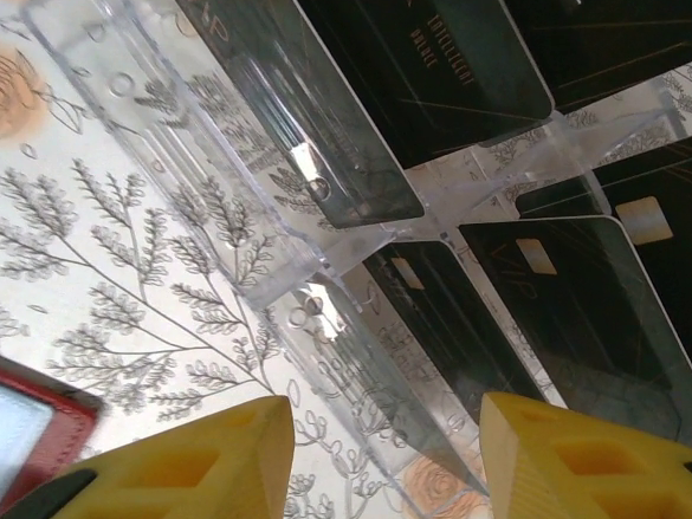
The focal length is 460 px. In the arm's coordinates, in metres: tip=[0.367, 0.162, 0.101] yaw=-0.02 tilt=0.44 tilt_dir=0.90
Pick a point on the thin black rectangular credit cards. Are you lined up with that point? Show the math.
Thin black rectangular credit cards: pixel (450, 51)
Spot straight below the gripper: (322, 314)
Error right in the image ≈ 0.015 m
Error up in the image ≈ 0.073 m
Image right, in the arm's axes = (cos(yaw), sin(yaw)) = (cos(-0.02), sin(-0.02)) = (1.000, -0.020)
Image up, in the arm's axes = (-sin(yaw), cos(yaw)) = (0.020, 1.000)
Move = error right × image right + error up × image up = 0.015 × (1.000, -0.020) + 0.073 × (0.020, 1.000) = (0.016, 0.073) m
Goal = tip + move = (0.367, 0.162) + (0.016, 0.073) = (0.383, 0.235) m
Length of the move = √(0.016² + 0.073²) = 0.075 m
Lined up (within 0.02 m)? 0.075 ≥ 0.02, so no
